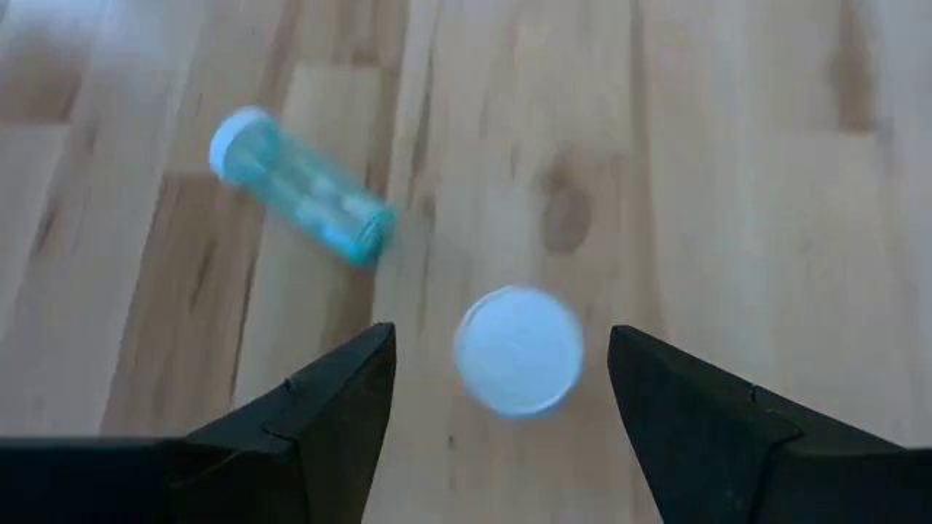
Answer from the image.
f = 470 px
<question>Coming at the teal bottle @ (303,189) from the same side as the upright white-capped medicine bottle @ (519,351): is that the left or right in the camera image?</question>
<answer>Right</answer>
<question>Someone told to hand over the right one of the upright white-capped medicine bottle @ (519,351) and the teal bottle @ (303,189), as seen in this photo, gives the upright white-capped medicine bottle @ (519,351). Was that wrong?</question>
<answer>No</answer>
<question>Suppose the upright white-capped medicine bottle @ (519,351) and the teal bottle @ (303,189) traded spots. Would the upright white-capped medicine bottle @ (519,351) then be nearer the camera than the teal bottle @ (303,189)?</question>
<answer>No</answer>
